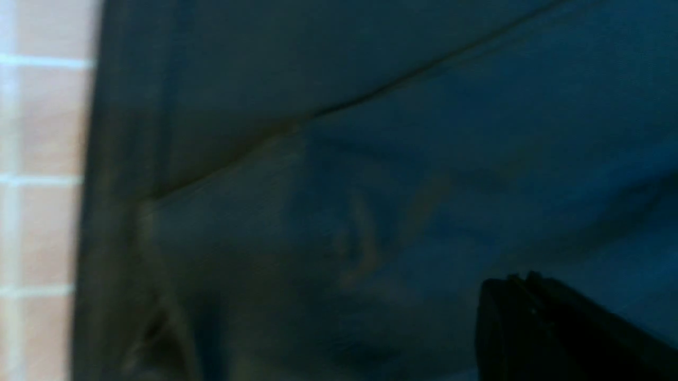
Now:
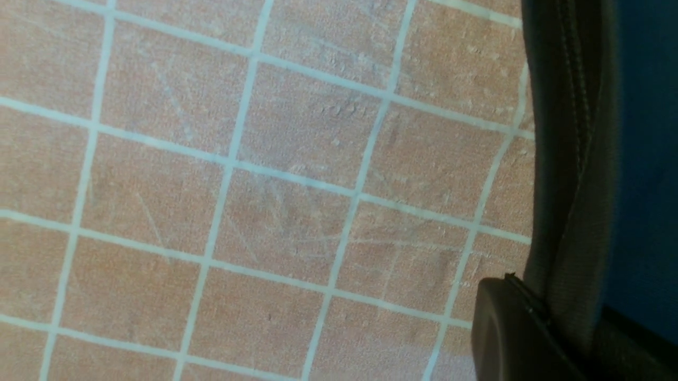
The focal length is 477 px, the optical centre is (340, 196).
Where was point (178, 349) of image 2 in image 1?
out of view
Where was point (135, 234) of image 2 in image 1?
out of view
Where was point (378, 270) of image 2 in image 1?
out of view
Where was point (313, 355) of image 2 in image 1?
out of view
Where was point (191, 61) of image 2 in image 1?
out of view
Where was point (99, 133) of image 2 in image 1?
out of view
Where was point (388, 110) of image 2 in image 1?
out of view
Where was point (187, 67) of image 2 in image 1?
out of view
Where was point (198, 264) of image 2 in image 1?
out of view
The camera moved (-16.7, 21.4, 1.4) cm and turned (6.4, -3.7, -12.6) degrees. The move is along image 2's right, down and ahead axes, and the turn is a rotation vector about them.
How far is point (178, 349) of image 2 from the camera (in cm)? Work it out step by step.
In image 1: out of view, so can't triangulate
Estimated depth ≈ 18.6 cm
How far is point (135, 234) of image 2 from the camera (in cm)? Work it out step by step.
In image 1: out of view, so can't triangulate
Estimated depth ≈ 17.7 cm
